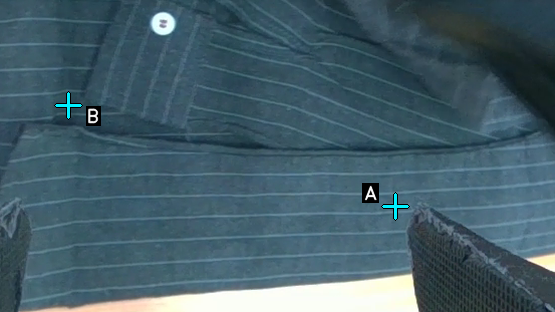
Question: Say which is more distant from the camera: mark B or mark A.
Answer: Ranking mark B and mark A by depth, the farther comes out as mark A.

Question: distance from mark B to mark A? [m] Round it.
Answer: A string stretched from mark B to mark A would measure 0.20 metres.

